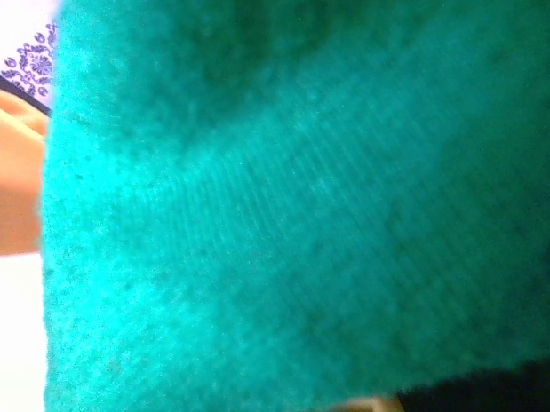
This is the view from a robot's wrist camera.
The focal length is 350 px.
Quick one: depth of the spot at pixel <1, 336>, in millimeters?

339mm

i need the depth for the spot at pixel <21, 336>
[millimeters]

327mm

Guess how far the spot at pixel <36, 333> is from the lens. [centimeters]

32.2cm

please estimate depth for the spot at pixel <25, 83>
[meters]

0.557m

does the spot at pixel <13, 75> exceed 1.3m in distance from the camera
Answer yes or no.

no

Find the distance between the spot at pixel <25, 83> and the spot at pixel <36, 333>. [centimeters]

43.0cm

